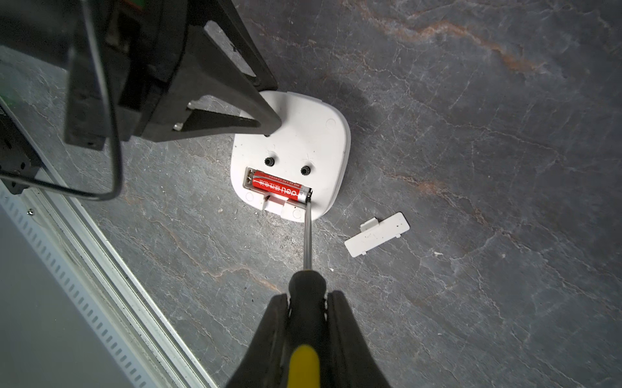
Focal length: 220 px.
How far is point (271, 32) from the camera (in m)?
0.193
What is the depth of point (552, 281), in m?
0.172
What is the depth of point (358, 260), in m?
0.206
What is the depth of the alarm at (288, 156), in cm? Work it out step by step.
Actual span ≈ 9.0 cm
Edge pixels: (272, 213), (307, 96)
Span in the image = √((307 − 272)² + (213 − 96)²) = 122 px
Depth = focal length × actual span ÷ span in the image = 220 × 9.0 ÷ 122 = 16.2 cm
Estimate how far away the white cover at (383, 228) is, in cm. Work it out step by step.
Actual span ≈ 5.8 cm
Edge pixels: (346, 247), (405, 217)
Span in the image = √((405 − 346)² + (247 − 217)²) = 66 px
Depth = focal length × actual span ÷ span in the image = 220 × 5.8 ÷ 66 = 19.3 cm
